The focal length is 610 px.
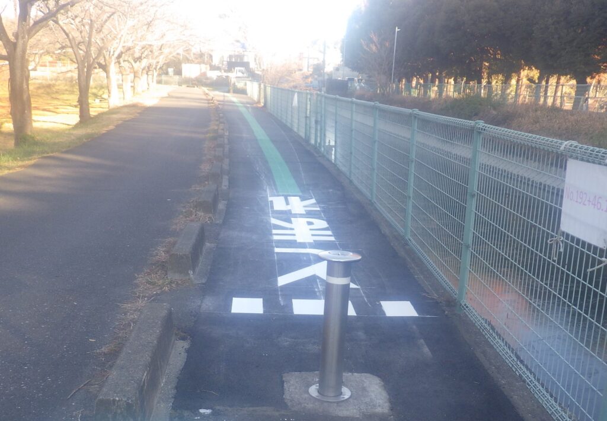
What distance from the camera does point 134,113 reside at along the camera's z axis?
31156 millimetres

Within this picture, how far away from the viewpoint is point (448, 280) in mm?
6094

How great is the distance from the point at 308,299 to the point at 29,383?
8.82ft

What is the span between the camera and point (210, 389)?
13.5ft

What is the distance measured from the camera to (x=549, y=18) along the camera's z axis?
97.9 ft

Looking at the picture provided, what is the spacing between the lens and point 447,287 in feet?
19.8

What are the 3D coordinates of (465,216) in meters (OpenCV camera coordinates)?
(1.49, 0.06, 5.58)

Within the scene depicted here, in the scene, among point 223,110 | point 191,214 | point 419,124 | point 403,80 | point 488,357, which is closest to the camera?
point 488,357

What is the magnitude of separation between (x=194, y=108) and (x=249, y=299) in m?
31.7

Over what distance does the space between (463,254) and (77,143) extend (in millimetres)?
14837

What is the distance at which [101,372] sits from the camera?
4.26 metres

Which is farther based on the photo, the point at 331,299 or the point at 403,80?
the point at 403,80

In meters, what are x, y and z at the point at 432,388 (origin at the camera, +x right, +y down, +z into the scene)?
(0.91, 1.25, 4.27)

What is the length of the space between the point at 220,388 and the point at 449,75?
159ft

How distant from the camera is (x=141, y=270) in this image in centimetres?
652

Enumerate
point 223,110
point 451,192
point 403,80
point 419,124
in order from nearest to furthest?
point 451,192 → point 419,124 → point 223,110 → point 403,80

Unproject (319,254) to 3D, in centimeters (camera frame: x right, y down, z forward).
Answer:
(10, 28, 391)

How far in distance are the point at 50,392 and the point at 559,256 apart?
3.58 metres

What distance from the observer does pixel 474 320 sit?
5.26m

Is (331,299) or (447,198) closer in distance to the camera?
(331,299)

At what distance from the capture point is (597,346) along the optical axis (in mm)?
3371

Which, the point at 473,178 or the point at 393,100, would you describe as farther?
the point at 393,100

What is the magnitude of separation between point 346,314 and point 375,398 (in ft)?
2.00
